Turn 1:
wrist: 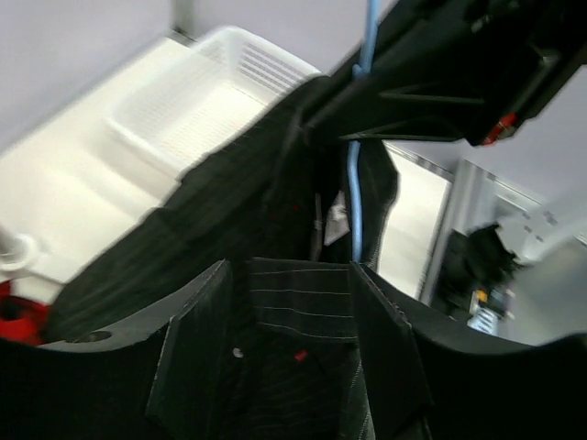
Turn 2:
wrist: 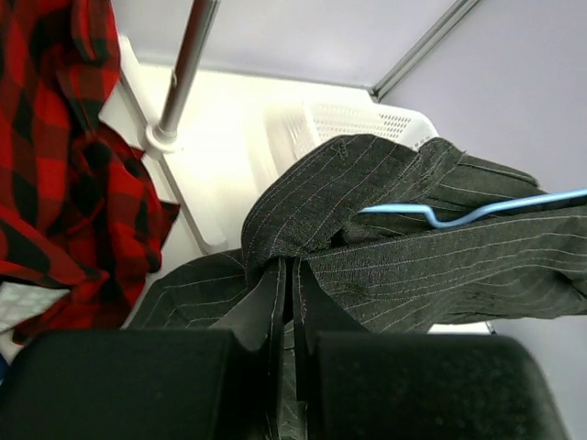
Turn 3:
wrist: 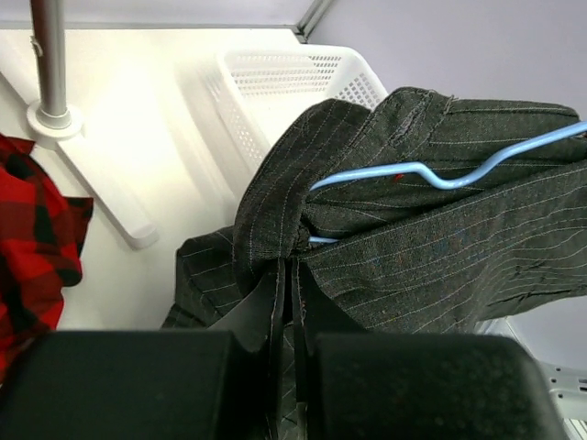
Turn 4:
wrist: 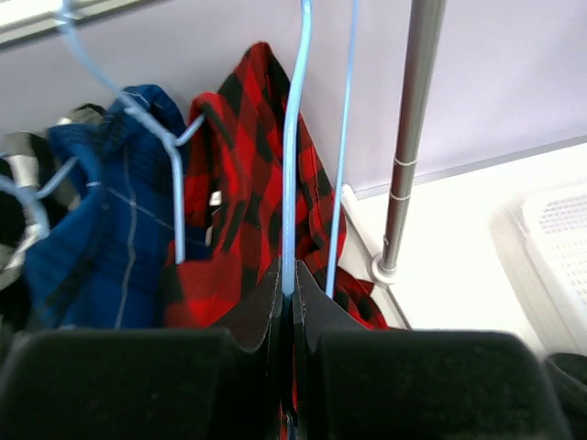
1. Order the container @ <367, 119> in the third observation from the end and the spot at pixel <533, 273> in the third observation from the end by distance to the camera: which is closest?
the spot at pixel <533, 273> in the third observation from the end
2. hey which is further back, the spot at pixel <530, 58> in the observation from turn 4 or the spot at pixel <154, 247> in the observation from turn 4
the spot at pixel <530, 58> in the observation from turn 4
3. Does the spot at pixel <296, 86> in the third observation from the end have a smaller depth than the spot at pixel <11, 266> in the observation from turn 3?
no
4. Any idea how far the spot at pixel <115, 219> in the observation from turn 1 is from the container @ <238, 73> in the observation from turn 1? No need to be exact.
~40 centimetres
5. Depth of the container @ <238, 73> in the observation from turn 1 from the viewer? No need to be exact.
~75 centimetres
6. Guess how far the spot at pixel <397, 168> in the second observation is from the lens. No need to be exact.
~15 centimetres
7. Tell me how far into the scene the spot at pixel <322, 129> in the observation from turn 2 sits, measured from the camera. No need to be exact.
~67 centimetres
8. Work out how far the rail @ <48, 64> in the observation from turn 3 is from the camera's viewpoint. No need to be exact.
~34 centimetres
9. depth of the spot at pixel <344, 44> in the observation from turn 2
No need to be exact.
~75 centimetres
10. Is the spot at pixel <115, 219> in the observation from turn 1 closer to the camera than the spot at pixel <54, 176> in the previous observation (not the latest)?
no
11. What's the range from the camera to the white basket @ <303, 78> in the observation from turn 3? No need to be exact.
~68 centimetres
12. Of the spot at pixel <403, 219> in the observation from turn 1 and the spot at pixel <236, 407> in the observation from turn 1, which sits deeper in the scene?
the spot at pixel <403, 219> in the observation from turn 1
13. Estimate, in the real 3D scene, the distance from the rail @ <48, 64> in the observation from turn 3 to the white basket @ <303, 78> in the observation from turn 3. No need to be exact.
~44 centimetres
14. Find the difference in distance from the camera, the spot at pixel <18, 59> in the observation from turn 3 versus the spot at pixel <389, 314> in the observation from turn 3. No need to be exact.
~26 centimetres
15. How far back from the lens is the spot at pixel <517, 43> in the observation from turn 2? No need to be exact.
~69 centimetres
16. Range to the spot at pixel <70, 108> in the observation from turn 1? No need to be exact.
~64 centimetres
